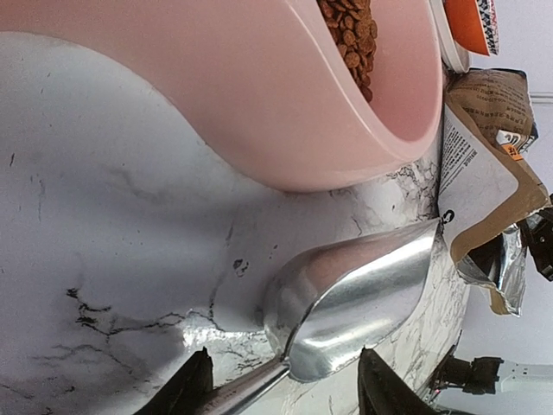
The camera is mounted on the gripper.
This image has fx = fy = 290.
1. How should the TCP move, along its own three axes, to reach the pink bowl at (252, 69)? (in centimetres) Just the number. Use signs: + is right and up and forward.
(-0.8, 9.2, 1.5)
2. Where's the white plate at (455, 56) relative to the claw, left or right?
right
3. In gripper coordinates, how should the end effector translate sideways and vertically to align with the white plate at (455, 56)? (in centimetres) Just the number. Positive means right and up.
(21.9, 14.8)
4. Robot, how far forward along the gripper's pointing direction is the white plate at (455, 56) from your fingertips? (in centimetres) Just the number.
28.4
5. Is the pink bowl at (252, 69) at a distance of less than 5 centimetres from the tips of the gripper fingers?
no
